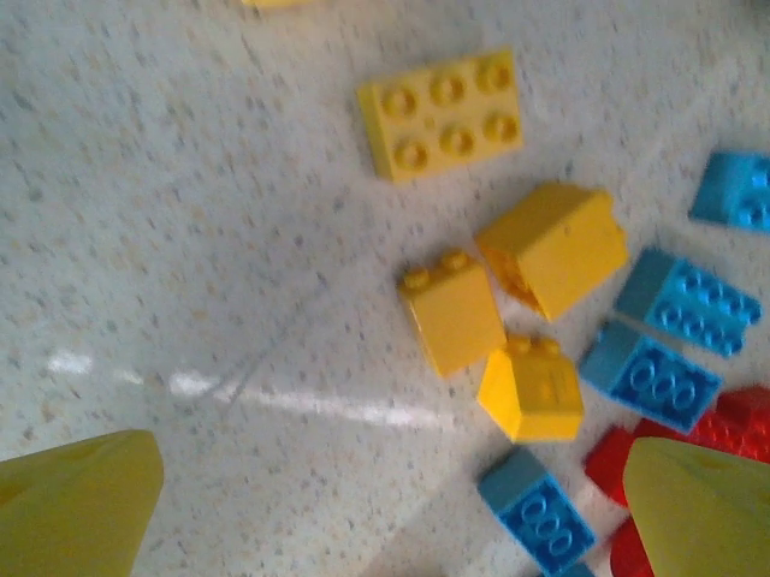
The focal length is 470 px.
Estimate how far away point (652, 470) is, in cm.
8.4
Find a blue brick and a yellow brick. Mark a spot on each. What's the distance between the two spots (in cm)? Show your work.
Blue brick: pixel (525, 498), depth: about 21.3 cm
Yellow brick: pixel (448, 299), depth: about 17.3 cm
Difference in the image plane: about 10.0 cm
Depth difference = 21.3 - 17.3 = 4.0 cm
Distance = sqrt(difference in the image plane^2 + depth difference^2) = sqrt(10.0^2 + 4.0^2) = 10.8 cm
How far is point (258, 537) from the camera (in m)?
0.20
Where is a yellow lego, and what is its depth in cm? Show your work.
Location: (442, 117)
Edge pixels: (432, 66), (457, 164)
Span in the image = sqrt((457 - 432)^2 + (164 - 66)^2) = 101 px
Physical span: about 3.0 cm
Distance = focal length * physical span / span in the image = 470 * 3.0 / 101 = 14.0 cm
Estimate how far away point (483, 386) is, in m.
0.21
